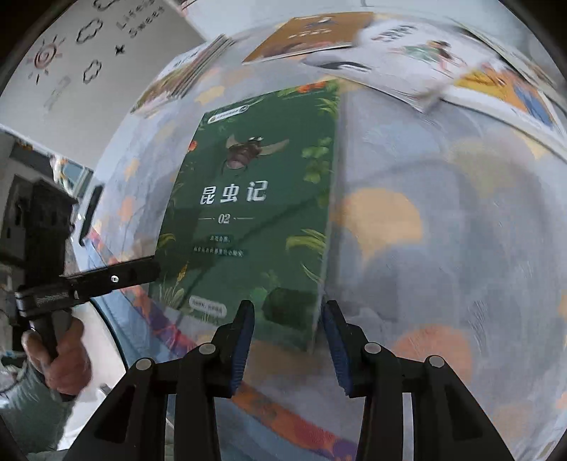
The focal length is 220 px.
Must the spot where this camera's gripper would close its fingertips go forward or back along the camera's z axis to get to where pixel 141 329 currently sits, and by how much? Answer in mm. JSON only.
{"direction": "forward", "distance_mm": 40}

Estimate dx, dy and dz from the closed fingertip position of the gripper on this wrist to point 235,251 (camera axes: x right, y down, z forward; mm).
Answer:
(-32, -36, 4)

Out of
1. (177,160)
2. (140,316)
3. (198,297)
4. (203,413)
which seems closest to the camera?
(203,413)

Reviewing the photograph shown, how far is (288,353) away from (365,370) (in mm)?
59

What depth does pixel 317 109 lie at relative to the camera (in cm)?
13.4

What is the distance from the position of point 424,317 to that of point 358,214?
0.066m

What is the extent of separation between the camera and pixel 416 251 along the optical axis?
0.098m

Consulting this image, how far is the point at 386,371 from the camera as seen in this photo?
2.26 inches

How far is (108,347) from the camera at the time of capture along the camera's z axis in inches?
7.64

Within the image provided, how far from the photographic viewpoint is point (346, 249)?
0.375 feet

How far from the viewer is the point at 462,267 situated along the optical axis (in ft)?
0.280

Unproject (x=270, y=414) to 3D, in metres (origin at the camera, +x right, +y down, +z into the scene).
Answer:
(-0.009, 0.101, 0.108)

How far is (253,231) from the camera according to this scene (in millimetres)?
131

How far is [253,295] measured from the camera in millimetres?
122

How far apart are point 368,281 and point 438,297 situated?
3.9 centimetres

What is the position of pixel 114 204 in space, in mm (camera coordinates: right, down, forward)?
(-266, -72, 258)

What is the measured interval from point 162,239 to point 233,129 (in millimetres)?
113

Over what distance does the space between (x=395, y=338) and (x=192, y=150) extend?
8.79 inches

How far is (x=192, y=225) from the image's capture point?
0.156 m

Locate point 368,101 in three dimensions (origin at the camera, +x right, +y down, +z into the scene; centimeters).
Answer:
(6.2, -11.1, 12.7)

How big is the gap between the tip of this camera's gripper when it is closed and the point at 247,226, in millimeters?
57

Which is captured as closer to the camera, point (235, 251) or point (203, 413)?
point (203, 413)

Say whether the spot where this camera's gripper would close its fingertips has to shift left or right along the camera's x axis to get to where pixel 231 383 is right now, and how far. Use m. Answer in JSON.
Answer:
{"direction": "left", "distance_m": 0.019}

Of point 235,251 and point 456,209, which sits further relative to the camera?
point 235,251

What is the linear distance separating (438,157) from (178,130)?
275 mm

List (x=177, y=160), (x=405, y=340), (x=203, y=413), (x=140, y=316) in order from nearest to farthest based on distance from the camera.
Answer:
(x=203, y=413)
(x=405, y=340)
(x=140, y=316)
(x=177, y=160)

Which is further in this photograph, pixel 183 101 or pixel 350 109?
pixel 183 101
